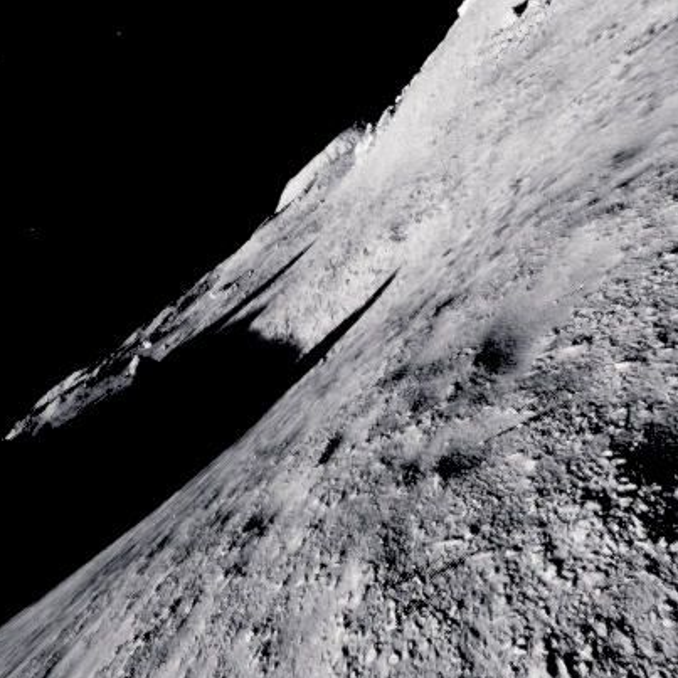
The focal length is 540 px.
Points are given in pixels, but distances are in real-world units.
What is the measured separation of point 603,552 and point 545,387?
4.67ft

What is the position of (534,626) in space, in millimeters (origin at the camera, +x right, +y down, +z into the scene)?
(630, 941, 2075)

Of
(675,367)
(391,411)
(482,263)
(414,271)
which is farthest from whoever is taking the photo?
(414,271)

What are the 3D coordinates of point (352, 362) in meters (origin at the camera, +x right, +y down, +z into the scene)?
(0.20, 0.39, 11.06)

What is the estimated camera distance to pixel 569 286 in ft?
14.9

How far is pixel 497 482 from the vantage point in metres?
2.97

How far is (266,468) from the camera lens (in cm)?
776

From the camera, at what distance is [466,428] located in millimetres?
3740

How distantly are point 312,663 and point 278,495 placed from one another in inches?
116

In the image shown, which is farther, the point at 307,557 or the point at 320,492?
the point at 320,492

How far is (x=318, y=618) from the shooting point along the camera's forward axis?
10.0ft

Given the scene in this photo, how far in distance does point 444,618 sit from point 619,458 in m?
0.96

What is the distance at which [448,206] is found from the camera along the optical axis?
102ft

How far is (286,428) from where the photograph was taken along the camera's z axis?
9.84m

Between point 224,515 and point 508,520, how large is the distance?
5.06 meters

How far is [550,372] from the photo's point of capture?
3.58 meters

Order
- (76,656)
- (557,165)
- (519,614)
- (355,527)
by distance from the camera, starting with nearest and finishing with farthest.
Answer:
1. (519,614)
2. (355,527)
3. (76,656)
4. (557,165)

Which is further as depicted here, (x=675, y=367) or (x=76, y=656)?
(x=76, y=656)

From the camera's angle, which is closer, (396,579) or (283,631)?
(396,579)

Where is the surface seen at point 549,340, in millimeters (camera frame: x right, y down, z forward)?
(1410, -27, 3987)

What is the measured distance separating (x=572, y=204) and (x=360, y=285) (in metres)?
30.2

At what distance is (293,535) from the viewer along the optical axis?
4251 millimetres

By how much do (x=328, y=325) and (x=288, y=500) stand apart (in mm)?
30696
